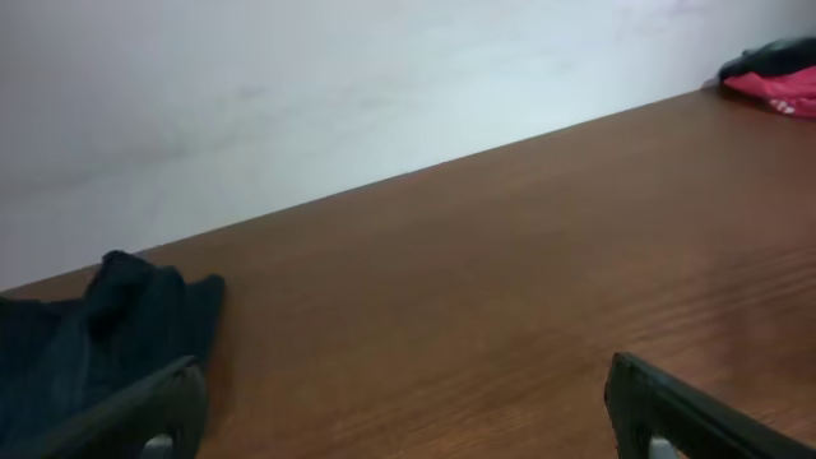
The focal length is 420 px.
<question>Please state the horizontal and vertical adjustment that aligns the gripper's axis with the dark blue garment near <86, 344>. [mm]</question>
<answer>Left: 213 millimeters and down: 115 millimeters.</answer>
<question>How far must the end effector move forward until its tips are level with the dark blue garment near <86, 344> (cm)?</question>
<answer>Roughly 13.9 centimeters.</answer>
